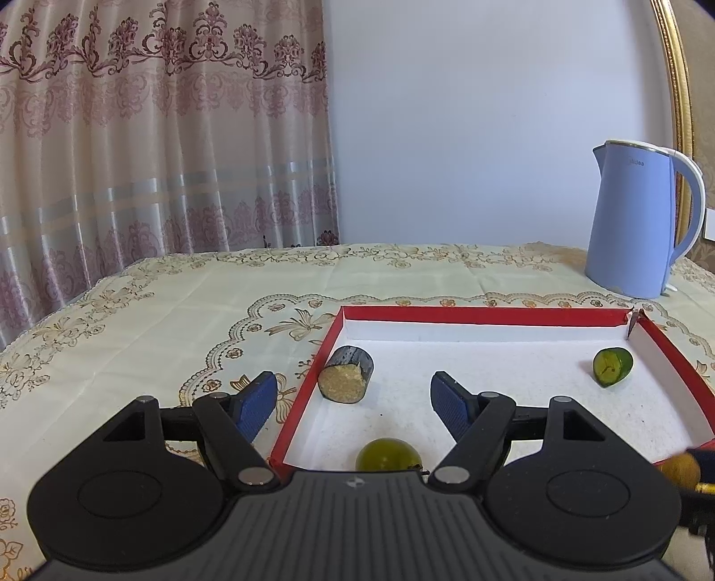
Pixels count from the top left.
**Depth-wise, the round green fruit seen at (388, 454) or the dark cut cylinder seen at (346, 374): which comes first?**
The round green fruit

**Next: depth of the spot at (533, 281) minus depth of the spot at (235, 379). (in mm)**
Approx. 164 mm

**i need the depth for the spot at (618, 228)
(in mm)**
Approx. 368 mm

**What's the camera-distance offset of the spot at (619, 239) beyond the spot at (532, 367)? (in mm)**
Approx. 116 mm

